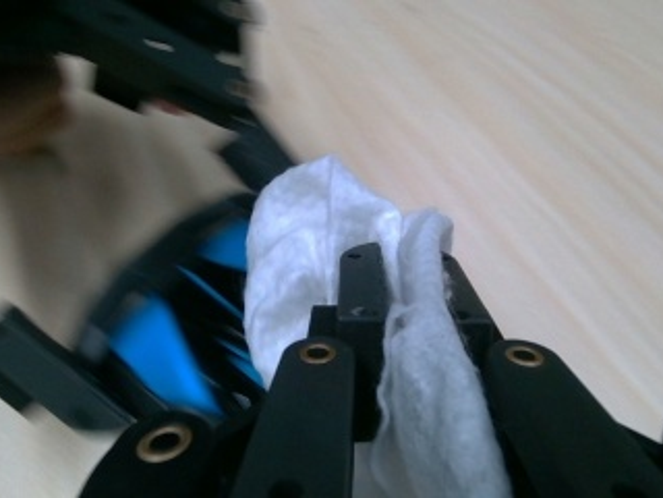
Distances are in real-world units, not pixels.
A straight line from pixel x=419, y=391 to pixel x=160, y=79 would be 11 cm long.
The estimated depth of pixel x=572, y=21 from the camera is 24 cm.
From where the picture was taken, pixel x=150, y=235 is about 17 cm away.
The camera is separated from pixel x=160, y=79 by 12 cm.
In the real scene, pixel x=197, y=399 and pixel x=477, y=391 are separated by 7 cm, point to point.
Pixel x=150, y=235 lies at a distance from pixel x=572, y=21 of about 24 cm.
